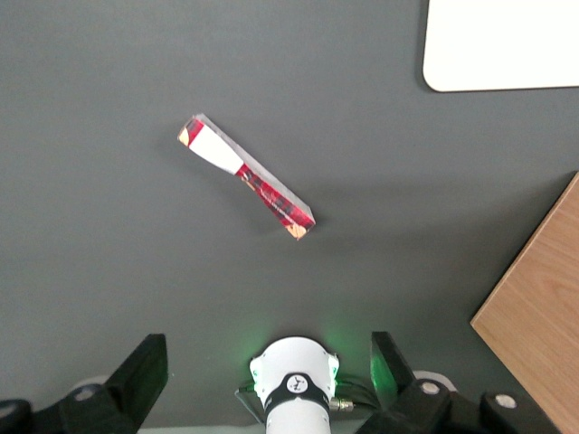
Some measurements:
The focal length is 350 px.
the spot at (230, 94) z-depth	53.5 centimeters.
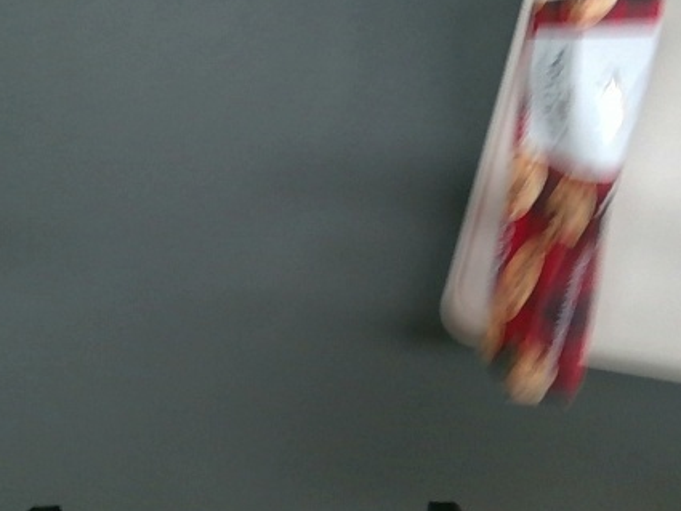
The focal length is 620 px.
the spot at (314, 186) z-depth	45.2 centimeters.
